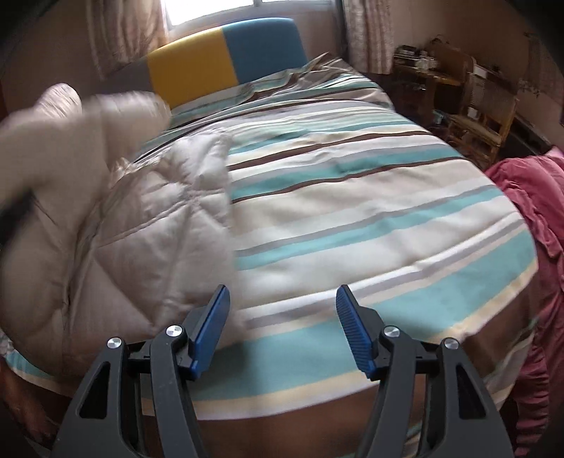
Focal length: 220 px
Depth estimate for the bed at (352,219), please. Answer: Approximately 0.208 m.
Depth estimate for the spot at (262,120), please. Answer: Approximately 0.411 m.
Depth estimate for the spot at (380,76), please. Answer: Approximately 1.042 m.
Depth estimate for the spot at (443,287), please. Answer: Approximately 0.140 m.
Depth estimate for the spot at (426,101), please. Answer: Approximately 0.970 m.
